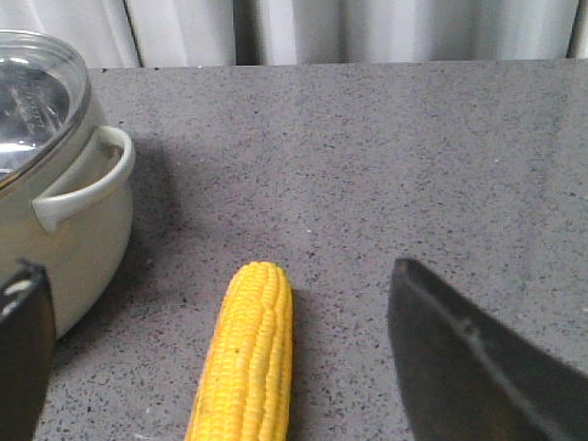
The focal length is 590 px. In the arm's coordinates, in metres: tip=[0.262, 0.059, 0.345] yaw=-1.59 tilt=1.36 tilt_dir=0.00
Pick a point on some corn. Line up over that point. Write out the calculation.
Corn: pixel (242, 399)
Going straight down, the gripper lands: below the picture
Error right in the picture: about -0.011 m
Error up in the picture: about 0.097 m
Picture right, in the arm's axes = (cos(yaw), sin(yaw)) = (cos(-1.59), sin(-1.59)) = (-0.019, -1.000)
Picture up, in the arm's axes = (-sin(yaw), cos(yaw)) = (1.000, -0.019)
Move = error right * picture right + error up * picture up = -0.011 * (-0.019, -1.000) + 0.097 * (1.000, -0.019) = (0.097, 0.009) m
Goal = tip + move = (0.262, 0.059) + (0.097, 0.009) = (0.359, 0.068) m
Distance to move = sqrt(0.097^2 + 0.009^2) = 0.097 m
Lined up already (within 0.02 m)? 0.097 >= 0.02, so no
